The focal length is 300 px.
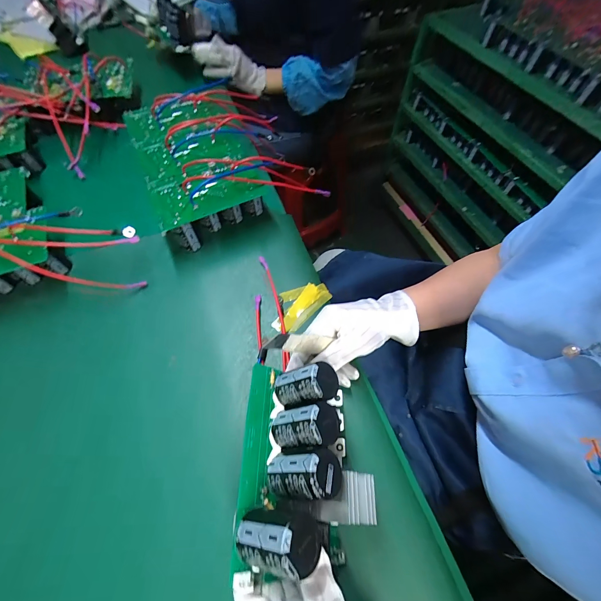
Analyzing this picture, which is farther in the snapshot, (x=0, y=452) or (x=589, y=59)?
(x=589, y=59)

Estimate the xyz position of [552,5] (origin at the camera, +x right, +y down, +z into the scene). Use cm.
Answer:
(65.4, -76.3, 80.0)

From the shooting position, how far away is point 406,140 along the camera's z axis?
1175mm

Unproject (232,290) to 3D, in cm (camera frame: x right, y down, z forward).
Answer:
(-9.5, -1.3, 41.8)

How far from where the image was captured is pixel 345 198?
1.496 meters

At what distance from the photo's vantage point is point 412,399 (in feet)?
1.343

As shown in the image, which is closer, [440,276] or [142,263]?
[440,276]

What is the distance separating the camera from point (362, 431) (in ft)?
1.057

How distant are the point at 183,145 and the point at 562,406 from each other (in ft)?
1.875

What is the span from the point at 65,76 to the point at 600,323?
0.761m

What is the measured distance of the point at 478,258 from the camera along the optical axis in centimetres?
39.6

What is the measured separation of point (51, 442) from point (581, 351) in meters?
0.482

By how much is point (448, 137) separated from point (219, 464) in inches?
45.41

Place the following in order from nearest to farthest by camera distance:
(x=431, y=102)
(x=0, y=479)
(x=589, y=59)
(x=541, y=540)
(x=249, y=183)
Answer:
(x=541, y=540) < (x=0, y=479) < (x=249, y=183) < (x=589, y=59) < (x=431, y=102)

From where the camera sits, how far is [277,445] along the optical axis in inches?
10.14

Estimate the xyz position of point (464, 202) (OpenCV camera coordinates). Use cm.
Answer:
(57.9, -34.3, 106.7)

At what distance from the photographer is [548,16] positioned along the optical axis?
2.639 feet

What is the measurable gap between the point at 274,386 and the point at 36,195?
512 millimetres

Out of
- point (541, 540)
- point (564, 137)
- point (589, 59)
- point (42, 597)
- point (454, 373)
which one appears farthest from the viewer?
point (564, 137)

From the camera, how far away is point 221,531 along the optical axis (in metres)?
0.290

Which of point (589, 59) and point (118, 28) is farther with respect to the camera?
point (118, 28)

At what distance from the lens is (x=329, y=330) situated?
0.311 meters

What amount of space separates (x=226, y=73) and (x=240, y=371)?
656 mm
